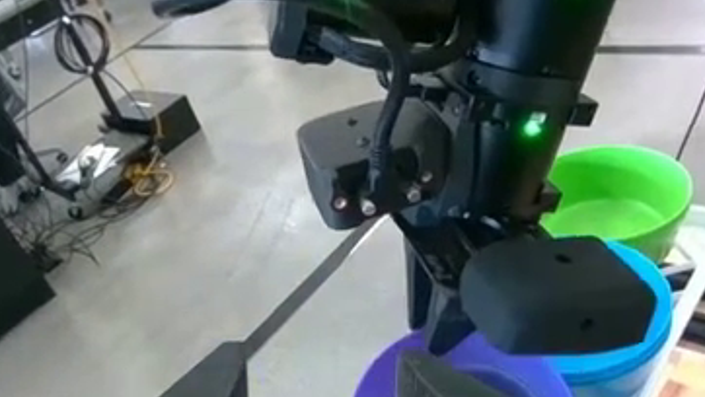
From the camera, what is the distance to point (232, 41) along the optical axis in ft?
14.952

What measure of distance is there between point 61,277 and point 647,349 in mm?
2733

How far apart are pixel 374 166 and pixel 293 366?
5.555 feet

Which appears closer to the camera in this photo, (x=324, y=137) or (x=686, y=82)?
(x=324, y=137)

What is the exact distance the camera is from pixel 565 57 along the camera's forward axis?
0.842 ft

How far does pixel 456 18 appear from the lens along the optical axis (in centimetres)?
25.3

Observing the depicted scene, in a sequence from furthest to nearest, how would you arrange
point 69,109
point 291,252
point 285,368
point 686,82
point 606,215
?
point 69,109 > point 686,82 > point 291,252 > point 285,368 > point 606,215

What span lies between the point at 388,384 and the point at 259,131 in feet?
9.766

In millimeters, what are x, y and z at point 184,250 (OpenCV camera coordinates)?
(-704, 213, 2563)

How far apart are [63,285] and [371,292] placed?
1440 mm

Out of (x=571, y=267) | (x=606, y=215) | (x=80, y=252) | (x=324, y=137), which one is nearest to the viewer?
(x=571, y=267)

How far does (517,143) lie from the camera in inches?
10.52

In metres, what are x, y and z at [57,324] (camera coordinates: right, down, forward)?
(-1.182, 0.498, 2.368)

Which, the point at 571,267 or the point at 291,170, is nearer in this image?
the point at 571,267

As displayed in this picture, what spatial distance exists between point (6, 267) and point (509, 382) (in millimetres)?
2506

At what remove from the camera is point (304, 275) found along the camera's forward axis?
221.0cm

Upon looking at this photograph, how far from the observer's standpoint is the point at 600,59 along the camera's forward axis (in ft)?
9.441

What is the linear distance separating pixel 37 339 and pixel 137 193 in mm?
995

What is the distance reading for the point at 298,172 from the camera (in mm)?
2824

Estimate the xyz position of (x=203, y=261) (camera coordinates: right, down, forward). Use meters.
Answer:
(-0.596, 0.251, 2.458)

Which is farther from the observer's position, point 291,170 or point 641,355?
point 291,170

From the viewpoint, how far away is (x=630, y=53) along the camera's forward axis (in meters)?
2.853

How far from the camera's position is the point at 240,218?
2650 millimetres
